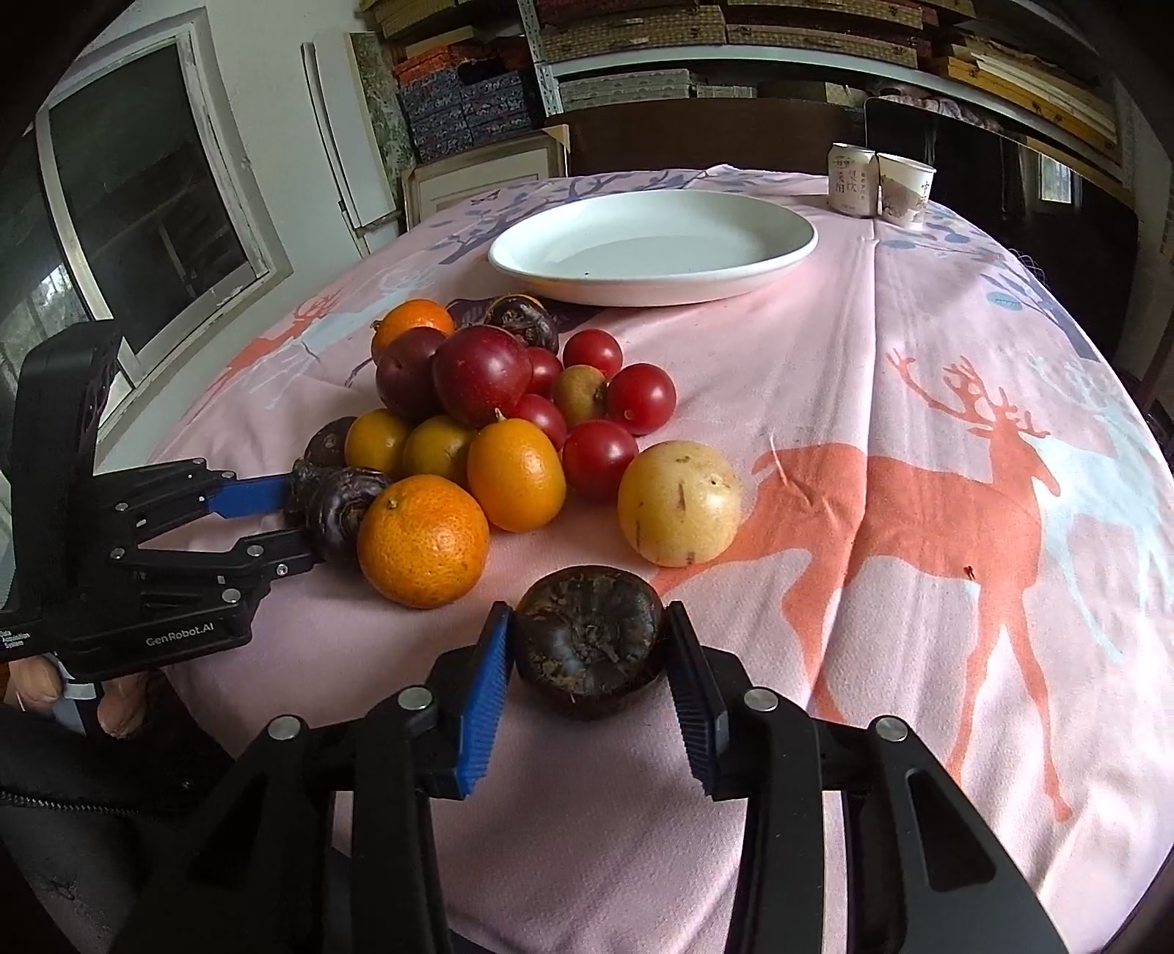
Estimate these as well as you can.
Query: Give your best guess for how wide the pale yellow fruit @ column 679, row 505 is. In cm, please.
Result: 3.9 cm.
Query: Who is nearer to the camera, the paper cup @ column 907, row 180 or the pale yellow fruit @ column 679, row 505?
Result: The pale yellow fruit.
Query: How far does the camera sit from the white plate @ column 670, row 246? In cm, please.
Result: 33.2 cm.
